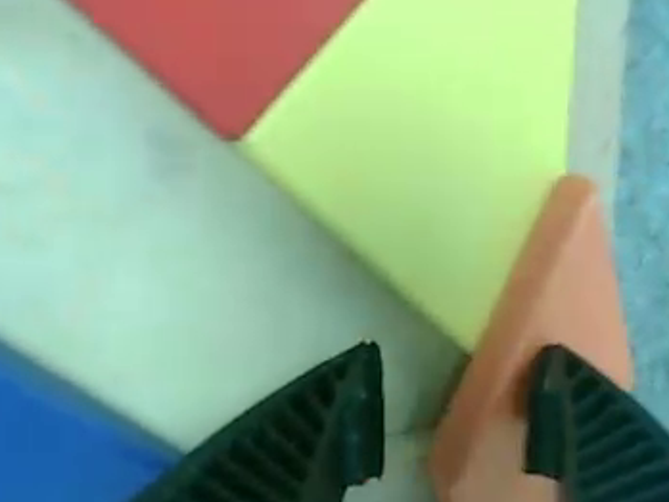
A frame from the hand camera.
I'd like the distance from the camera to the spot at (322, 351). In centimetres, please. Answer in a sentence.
The camera is 12.6 cm from the spot at (322, 351).

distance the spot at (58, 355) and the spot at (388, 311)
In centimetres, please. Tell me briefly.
About 4.5 cm apart.

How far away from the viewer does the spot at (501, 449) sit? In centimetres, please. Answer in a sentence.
I'd say 12.9 cm.

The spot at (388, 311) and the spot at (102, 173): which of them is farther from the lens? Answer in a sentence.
The spot at (388, 311) is further.

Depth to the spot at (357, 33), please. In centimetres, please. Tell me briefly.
Around 10.8 cm.

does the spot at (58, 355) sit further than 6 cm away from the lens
yes

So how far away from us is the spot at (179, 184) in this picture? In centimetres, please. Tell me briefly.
Roughly 11.2 cm from the viewpoint.

